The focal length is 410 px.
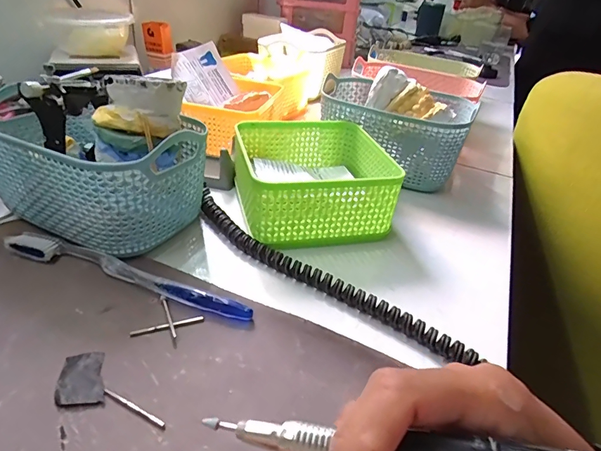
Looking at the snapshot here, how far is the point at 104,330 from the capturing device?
253 millimetres

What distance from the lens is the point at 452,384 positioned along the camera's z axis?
0.137 meters

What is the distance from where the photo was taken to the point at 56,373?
0.225m

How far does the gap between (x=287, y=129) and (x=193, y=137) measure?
134 millimetres

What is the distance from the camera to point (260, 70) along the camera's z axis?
2.145ft

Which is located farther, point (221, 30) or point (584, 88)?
point (221, 30)

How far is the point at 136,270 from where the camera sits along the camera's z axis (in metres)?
0.289

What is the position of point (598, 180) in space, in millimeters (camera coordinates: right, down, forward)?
(353, -54, 487)

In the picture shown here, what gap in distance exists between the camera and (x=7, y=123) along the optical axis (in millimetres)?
336

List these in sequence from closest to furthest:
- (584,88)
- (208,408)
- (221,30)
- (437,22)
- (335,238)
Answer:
(208,408)
(335,238)
(584,88)
(221,30)
(437,22)

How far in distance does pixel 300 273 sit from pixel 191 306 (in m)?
0.083

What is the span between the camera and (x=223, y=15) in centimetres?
87.4

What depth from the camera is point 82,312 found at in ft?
0.865

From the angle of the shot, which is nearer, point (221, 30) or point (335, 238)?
point (335, 238)

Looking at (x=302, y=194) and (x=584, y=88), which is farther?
(x=584, y=88)

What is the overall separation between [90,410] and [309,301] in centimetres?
15.1

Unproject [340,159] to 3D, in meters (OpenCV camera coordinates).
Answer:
(0.044, -0.073, 0.453)

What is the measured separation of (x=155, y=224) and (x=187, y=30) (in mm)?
695

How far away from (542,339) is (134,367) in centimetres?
52.7

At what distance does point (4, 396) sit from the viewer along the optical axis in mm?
211

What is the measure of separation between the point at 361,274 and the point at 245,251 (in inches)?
3.73

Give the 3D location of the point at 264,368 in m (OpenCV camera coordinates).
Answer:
(-0.021, 0.084, 0.241)

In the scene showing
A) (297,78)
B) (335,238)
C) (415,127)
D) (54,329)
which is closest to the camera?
(54,329)
